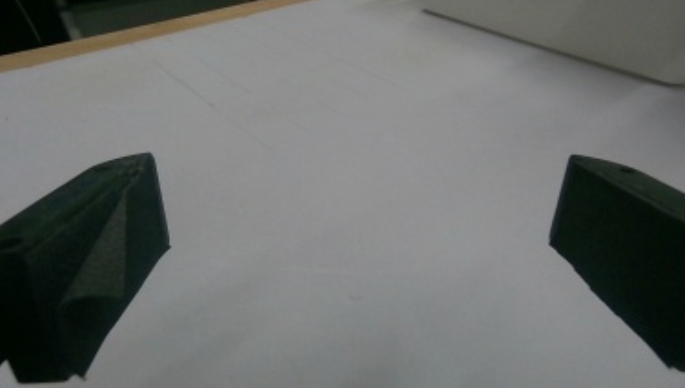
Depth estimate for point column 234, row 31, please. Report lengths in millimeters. 387 mm.
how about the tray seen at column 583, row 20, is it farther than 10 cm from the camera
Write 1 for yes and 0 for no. 1
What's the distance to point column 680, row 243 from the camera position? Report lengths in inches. 2.5 in.
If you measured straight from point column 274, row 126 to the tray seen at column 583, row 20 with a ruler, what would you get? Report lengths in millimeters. 271 mm.
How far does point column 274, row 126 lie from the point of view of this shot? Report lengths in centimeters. 25.8 cm.
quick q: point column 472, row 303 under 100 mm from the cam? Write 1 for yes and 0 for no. 0
